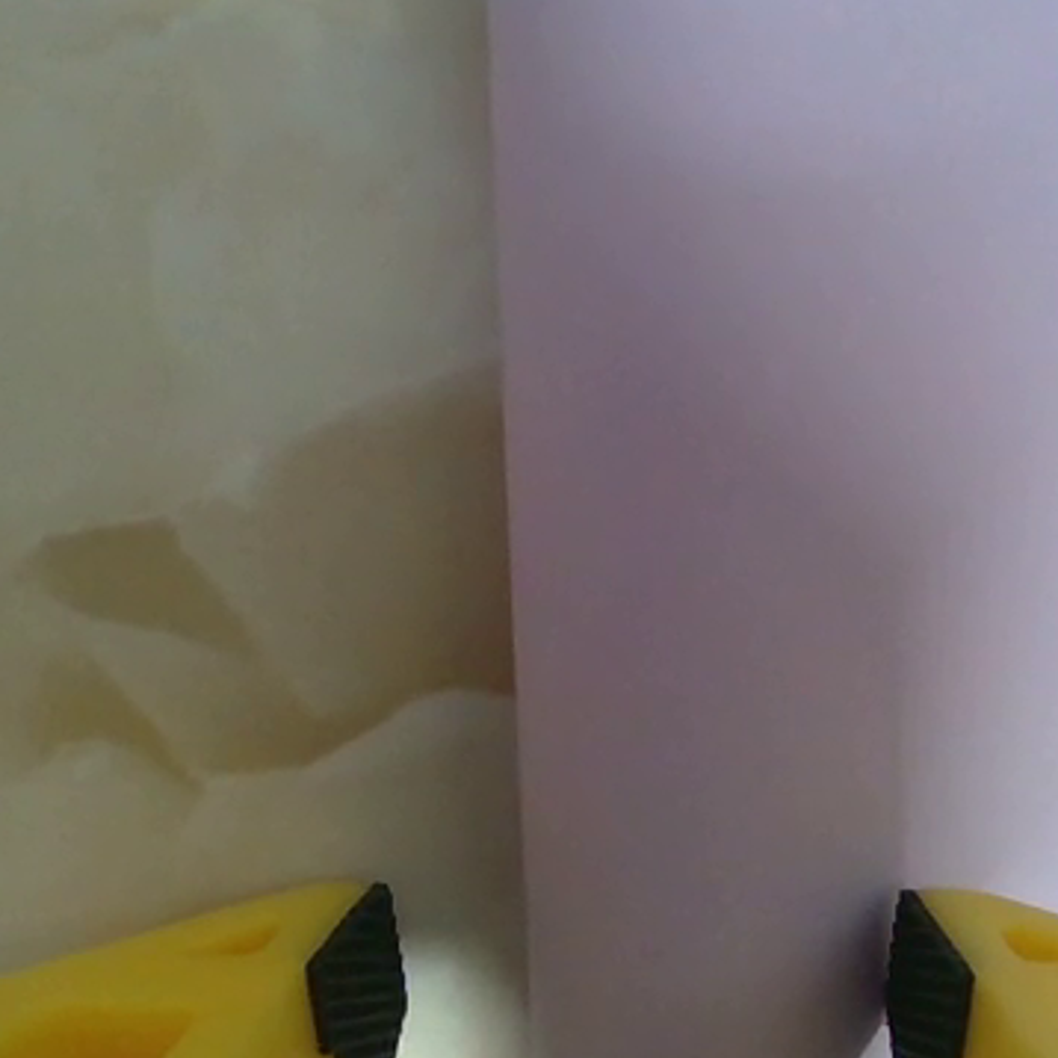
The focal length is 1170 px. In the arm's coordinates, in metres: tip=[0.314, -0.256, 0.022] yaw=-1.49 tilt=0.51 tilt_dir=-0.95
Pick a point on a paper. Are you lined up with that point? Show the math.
Paper: pixel (911, 107)
Spot straight below the gripper: (613, 904)
Error right in the picture ≈ 0.026 m
Error up in the picture ≈ 0.066 m
Picture right, in the arm's axes = (cos(yaw), sin(yaw)) = (cos(-1.49), sin(-1.49)) = (0.081, -0.997)
Picture up, in the arm's axes = (-sin(yaw), cos(yaw)) = (0.997, 0.081)
Move = error right × picture right + error up × picture up = 0.026 × (0.081, -0.997) + 0.066 × (0.997, 0.081) = (0.068, -0.021) m
Target = tip + move = (0.314, -0.256) + (0.068, -0.021) = (0.382, -0.277) m
Length of the move = √(0.068² + (-0.021)²) = 0.071 m
Lined up (within 0.02 m)? 0.071 ≥ 0.02, so no
